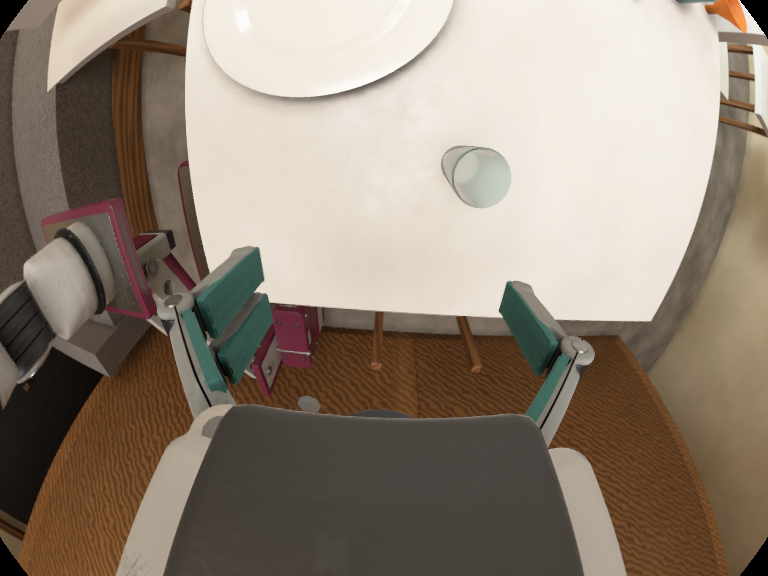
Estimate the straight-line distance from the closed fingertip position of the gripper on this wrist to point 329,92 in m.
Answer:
0.254

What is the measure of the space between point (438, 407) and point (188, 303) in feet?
3.658

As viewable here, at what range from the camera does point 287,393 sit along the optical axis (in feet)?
3.416

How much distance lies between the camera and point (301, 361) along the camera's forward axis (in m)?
1.015

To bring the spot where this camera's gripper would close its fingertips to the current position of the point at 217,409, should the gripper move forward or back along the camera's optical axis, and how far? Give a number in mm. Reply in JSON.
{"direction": "back", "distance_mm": 88}

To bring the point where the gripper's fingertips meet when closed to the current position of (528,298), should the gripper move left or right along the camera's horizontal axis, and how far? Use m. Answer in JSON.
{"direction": "right", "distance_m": 0.064}

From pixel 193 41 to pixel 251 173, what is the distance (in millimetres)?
231

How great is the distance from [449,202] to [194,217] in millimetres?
969

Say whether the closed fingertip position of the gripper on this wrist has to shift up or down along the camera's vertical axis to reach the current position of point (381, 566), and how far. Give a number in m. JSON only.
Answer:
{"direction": "down", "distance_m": 0.016}

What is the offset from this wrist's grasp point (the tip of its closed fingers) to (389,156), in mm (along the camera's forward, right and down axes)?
(173, 6, -160)

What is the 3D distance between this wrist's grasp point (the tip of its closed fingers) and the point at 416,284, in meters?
0.276

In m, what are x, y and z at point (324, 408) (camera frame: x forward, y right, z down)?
(1.003, -0.235, 0.476)

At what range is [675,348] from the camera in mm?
1467

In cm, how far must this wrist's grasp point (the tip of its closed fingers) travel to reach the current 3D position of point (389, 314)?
125.4

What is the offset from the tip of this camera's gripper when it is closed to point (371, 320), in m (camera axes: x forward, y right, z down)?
(1.271, -0.064, 0.165)

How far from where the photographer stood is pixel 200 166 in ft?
0.999

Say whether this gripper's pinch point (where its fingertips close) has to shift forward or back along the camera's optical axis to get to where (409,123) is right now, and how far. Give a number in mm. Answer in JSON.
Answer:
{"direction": "forward", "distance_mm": 150}

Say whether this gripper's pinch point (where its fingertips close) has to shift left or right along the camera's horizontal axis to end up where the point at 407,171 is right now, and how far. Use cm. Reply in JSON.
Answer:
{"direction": "right", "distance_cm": 2.8}

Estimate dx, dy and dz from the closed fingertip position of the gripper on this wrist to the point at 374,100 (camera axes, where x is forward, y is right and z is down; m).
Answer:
(0.135, -0.011, -0.218)

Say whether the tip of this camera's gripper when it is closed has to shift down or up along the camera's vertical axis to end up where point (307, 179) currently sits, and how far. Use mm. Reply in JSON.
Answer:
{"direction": "up", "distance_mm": 139}
